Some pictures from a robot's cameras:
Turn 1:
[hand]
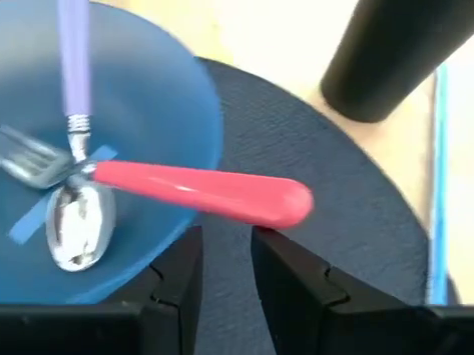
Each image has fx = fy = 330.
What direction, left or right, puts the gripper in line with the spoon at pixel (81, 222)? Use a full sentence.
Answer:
From the hand's current position, the spoon at pixel (81, 222) is to the left.
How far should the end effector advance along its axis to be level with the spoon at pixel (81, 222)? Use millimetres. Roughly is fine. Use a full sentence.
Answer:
Along the tool axis, the spoon at pixel (81, 222) sits beyond the tool tip by 47 millimeters.
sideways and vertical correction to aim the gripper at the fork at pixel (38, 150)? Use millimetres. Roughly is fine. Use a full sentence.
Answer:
The in-plane displacement between the gripper axis and the fork at pixel (38, 150) amounts to 101 millimeters to the left and 7 millimeters up.
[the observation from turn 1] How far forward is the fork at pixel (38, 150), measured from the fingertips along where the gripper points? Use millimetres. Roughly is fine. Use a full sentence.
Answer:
Measured along the approach axis, the fingertips are short of the fork at pixel (38, 150) by 86 millimeters.
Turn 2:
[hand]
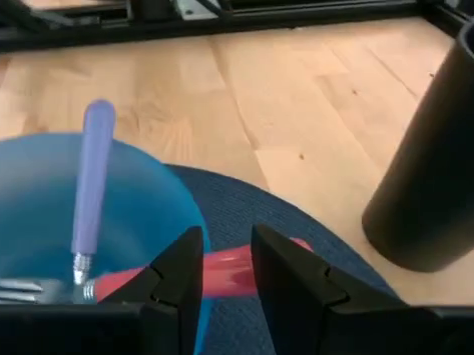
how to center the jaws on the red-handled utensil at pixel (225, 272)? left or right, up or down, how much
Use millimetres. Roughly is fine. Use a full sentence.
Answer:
The lateral and vertical move bringing the gripper in line with the red-handled utensil at pixel (225, 272) is 0 millimeters to the right and 13 millimeters down.
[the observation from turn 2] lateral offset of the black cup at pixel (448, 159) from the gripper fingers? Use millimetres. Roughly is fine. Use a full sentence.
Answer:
The left/right gap between the gripper fingers and the black cup at pixel (448, 159) measures 104 millimeters to the right.
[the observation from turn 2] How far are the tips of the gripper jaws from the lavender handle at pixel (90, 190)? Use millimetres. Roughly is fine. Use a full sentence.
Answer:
From the fingertips, the distance to the lavender handle at pixel (90, 190) comes to 90 millimeters.
